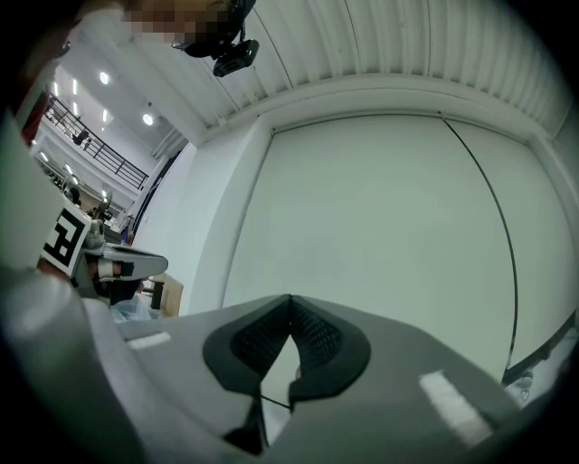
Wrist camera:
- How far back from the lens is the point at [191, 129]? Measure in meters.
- 1.361 m
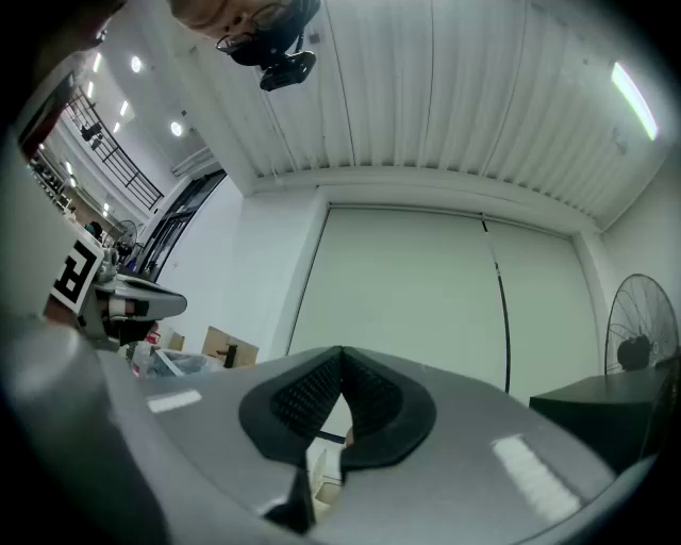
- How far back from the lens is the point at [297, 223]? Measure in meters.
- 1.460 m
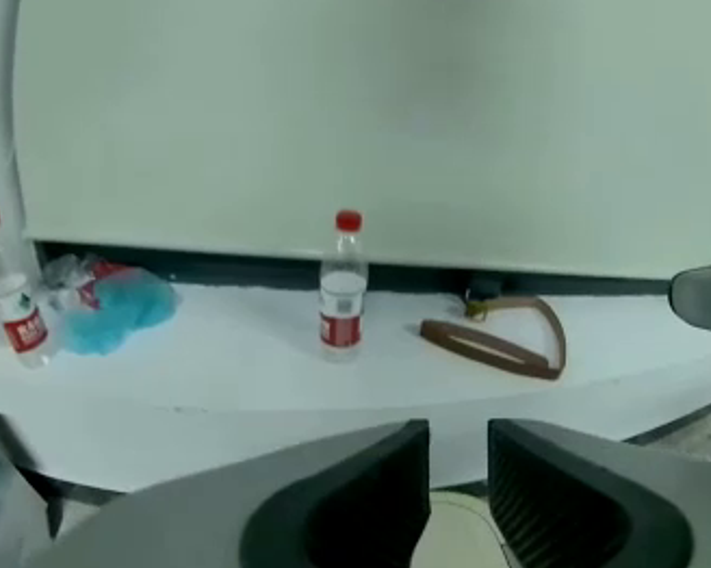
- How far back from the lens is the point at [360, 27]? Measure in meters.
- 0.382 m
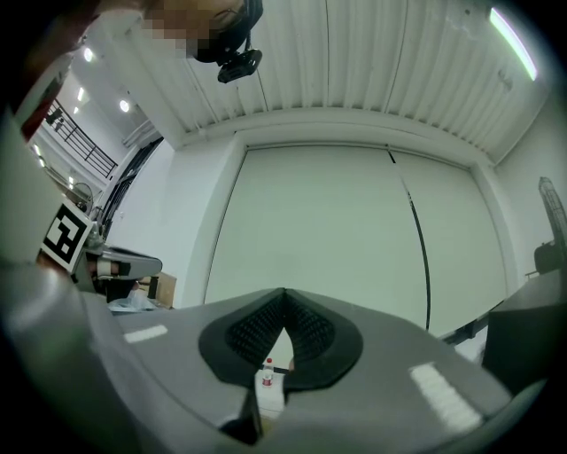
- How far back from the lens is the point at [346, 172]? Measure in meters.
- 1.138 m
